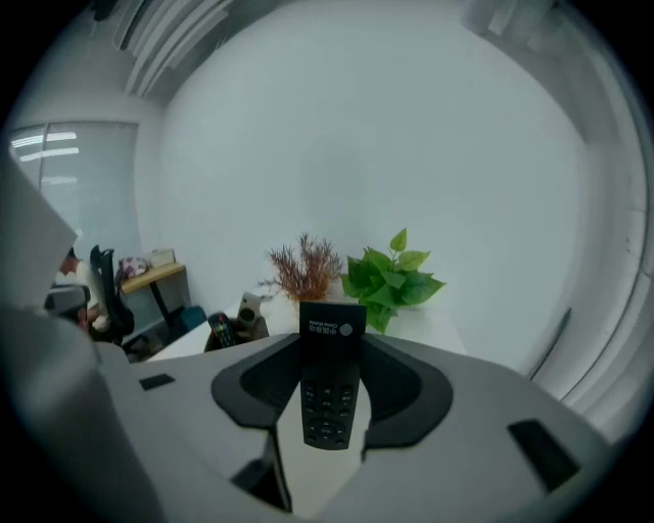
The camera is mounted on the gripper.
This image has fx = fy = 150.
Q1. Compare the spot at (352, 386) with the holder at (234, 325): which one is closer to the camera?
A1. The spot at (352, 386).

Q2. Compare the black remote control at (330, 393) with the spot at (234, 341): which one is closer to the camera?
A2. The black remote control at (330, 393).

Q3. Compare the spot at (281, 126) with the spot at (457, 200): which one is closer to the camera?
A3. The spot at (457, 200).

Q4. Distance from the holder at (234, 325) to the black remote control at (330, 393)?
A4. About 28.9 centimeters.

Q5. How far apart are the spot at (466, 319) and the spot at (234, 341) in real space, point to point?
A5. About 72.5 centimeters.

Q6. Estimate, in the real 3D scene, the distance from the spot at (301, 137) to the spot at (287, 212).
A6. About 28.8 centimeters.

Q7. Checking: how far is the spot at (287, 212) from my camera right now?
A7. About 57.4 centimeters.

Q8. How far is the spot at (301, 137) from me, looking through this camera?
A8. About 46.9 centimeters.

